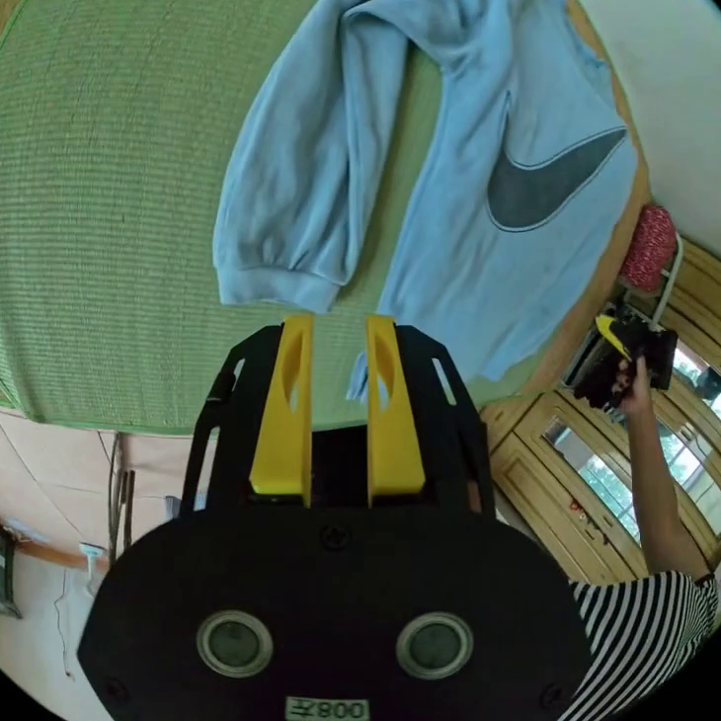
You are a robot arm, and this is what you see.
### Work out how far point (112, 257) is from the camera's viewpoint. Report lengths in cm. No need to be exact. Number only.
17

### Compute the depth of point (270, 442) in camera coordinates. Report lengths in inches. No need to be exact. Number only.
3

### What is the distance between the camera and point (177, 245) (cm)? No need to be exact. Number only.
20

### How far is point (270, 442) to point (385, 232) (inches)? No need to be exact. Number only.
11

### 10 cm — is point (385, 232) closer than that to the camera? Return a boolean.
false

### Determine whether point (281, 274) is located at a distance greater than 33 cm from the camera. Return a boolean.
false

